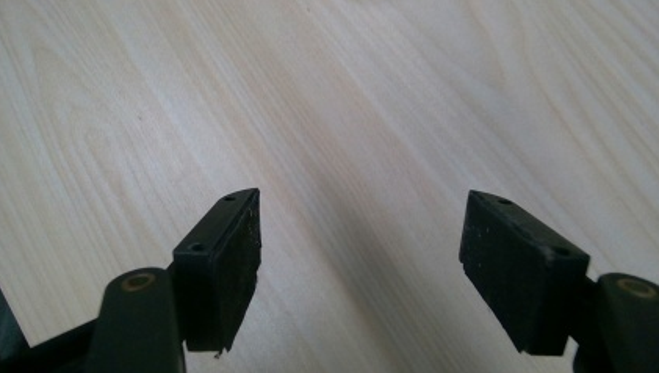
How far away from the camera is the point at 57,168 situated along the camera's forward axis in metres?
0.16

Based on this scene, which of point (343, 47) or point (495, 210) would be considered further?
point (343, 47)

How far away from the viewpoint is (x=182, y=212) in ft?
0.50

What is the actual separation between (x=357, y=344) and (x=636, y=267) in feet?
0.39

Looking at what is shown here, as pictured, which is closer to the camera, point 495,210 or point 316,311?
point 495,210

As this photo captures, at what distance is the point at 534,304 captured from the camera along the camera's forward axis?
0.229ft

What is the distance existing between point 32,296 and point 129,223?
5.5 cm

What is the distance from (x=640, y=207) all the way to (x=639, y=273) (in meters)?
0.03

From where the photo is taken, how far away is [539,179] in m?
0.15

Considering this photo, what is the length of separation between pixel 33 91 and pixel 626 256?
27.8 centimetres

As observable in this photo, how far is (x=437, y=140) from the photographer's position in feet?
0.49

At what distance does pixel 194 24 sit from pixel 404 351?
6.94 inches

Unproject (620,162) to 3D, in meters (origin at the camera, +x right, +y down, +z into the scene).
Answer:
(0.124, -0.010, 0.144)

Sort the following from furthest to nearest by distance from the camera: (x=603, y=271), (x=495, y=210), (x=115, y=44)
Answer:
(x=115, y=44) > (x=603, y=271) > (x=495, y=210)

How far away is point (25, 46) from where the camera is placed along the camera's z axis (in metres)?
0.17

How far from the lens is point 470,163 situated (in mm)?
148

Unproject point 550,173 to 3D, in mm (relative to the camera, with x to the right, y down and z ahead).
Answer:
(95, -6, 146)

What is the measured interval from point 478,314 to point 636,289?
3.41 inches

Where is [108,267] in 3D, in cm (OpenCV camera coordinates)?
(-10.0, 3.7, 15.3)

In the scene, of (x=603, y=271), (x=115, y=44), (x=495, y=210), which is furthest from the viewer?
(x=115, y=44)

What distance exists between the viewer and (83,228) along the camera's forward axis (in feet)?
0.51

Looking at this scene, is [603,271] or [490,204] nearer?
[490,204]

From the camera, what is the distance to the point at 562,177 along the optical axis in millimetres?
145
